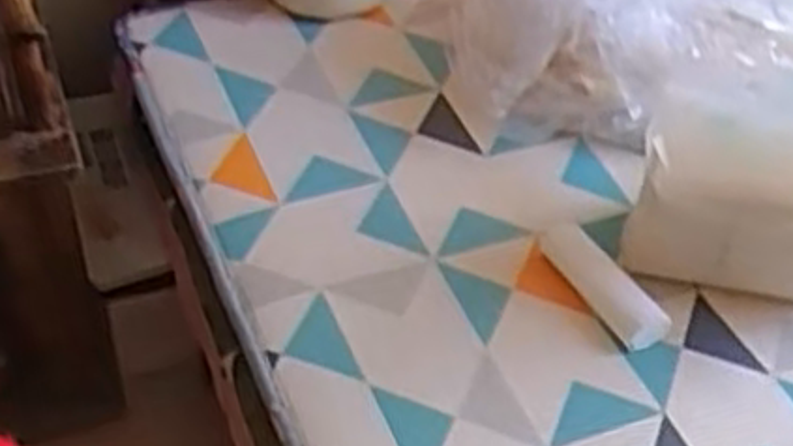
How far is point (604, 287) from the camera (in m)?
1.37
